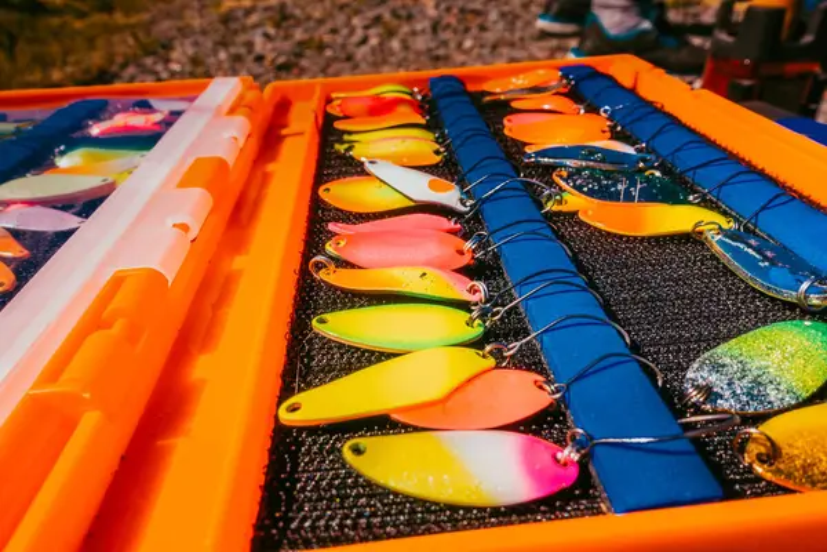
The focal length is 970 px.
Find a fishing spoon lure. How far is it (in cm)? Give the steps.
Position in the image: (485, 461)
Opposite edges: (356, 469), (736, 422)
Size in the image = sqrt((736 - 356)^2 + (469 - 422)^2) = 383 px
True size ≈ 5.6 cm
Distance = focal length * true size / size in the image = 970 * 5.6 / 383 = 14.2 cm
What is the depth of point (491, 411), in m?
0.15
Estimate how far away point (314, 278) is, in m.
0.19
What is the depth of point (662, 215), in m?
0.20
